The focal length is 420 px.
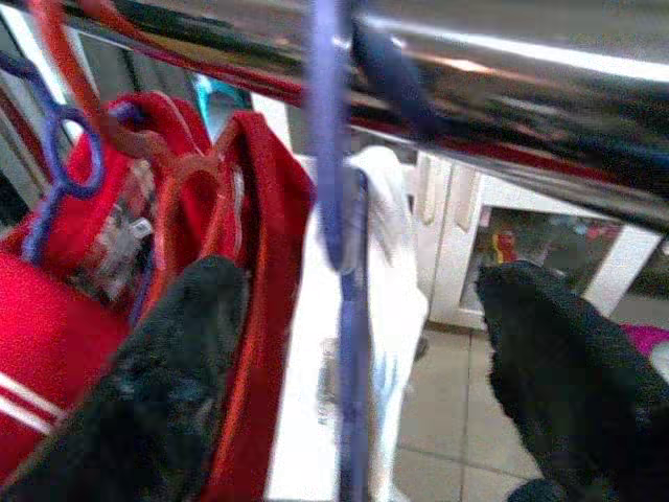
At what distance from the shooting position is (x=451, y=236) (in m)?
0.82

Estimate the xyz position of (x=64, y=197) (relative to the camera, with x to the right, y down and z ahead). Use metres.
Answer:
(-0.126, -0.023, 0.196)

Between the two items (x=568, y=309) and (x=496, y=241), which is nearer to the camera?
(x=568, y=309)

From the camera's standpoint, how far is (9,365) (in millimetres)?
146

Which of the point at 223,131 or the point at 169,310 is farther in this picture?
the point at 223,131

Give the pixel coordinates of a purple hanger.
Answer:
(338, 177)

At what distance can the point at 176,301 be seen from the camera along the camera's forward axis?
79mm

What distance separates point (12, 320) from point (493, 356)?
162 millimetres

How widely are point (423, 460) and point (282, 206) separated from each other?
0.78 meters

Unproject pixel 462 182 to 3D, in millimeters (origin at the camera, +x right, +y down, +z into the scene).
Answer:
(223, -111, 731)

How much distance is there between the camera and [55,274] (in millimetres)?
192

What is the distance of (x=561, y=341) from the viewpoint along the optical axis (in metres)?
0.07

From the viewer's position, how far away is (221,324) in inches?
3.40

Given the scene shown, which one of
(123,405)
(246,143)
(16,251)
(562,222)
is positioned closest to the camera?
(123,405)

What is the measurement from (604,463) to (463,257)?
830mm

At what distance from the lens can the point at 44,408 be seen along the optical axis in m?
0.15

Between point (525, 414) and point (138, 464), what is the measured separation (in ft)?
0.22

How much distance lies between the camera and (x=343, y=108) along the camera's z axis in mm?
71
